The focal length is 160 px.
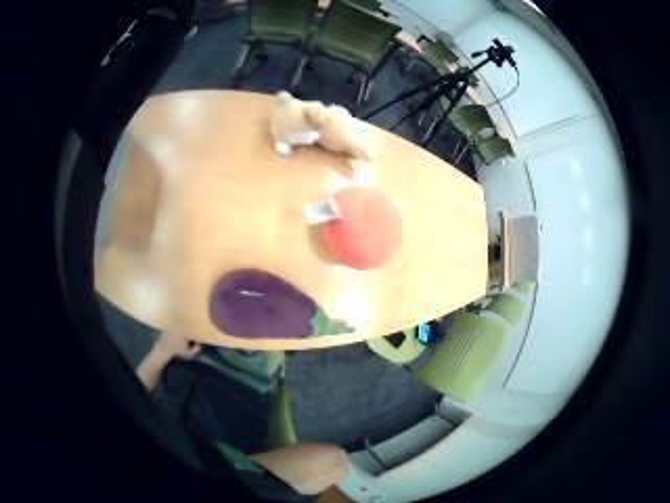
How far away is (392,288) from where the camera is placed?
1.008 ft

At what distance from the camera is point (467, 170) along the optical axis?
1.812m

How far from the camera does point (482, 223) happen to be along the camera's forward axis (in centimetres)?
49.3

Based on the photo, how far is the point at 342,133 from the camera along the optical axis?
0.679 ft

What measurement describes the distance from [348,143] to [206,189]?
23.5cm

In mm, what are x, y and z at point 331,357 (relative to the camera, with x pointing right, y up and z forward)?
(-61, -857, 1010)

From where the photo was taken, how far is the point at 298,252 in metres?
0.240

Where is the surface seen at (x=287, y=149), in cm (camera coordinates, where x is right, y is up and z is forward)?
(-8.5, 15.1, 22.8)

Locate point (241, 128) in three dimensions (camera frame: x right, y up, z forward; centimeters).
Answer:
(-17.2, 19.9, 20.8)

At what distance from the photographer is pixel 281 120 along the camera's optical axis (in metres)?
0.185

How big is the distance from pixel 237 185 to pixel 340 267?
213 millimetres

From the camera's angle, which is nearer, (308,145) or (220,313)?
(220,313)

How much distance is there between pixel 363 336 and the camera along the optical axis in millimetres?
282

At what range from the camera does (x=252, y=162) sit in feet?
0.713

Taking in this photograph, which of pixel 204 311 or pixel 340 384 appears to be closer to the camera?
pixel 204 311

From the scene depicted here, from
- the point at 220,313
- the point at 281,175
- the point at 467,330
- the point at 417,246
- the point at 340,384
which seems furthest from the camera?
the point at 340,384

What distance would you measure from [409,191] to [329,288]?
0.272m

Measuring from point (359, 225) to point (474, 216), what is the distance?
0.532m

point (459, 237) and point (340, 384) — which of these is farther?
point (340, 384)

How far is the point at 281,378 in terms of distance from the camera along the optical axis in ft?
1.840

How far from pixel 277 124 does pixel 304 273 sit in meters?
0.235

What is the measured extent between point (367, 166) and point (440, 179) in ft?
0.831

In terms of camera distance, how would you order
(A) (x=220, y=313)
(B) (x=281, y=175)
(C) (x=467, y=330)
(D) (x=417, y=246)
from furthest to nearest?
(C) (x=467, y=330)
(D) (x=417, y=246)
(B) (x=281, y=175)
(A) (x=220, y=313)
